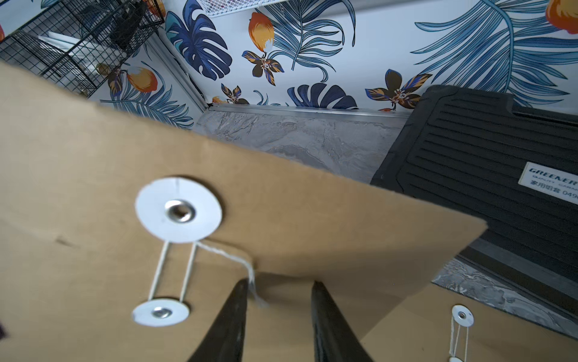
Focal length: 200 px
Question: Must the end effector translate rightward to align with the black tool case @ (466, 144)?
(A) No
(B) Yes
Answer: (B) Yes

